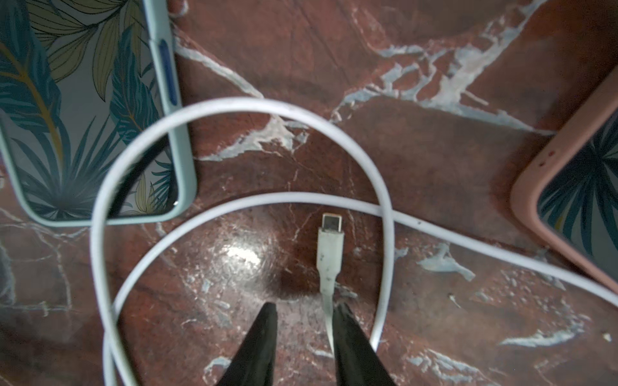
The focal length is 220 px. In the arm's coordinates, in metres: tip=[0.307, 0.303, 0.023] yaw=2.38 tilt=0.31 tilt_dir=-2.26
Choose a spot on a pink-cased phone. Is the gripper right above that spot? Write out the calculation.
Pink-cased phone: pixel (558, 149)
Going straight down, the gripper lands at: (305, 297)
Error right in the picture ≈ 0.094 m
Error up in the picture ≈ 0.067 m
Picture right, in the arm's axes = (cos(yaw), sin(yaw)) = (cos(2.38), sin(2.38)) = (-0.724, 0.690)
Picture up, in the arm's axes = (-sin(yaw), cos(yaw)) = (-0.690, -0.724)
Move = error right * picture right + error up * picture up = 0.094 * (-0.724, 0.690) + 0.067 * (-0.690, -0.724) = (-0.114, 0.016) m
Target = tip + move = (0.307, 0.303) + (-0.114, 0.016) = (0.193, 0.319) m
Distance to move = sqrt((-0.114)^2 + 0.016^2) = 0.115 m
Lined up (within 0.02 m)? 0.115 >= 0.02, so no
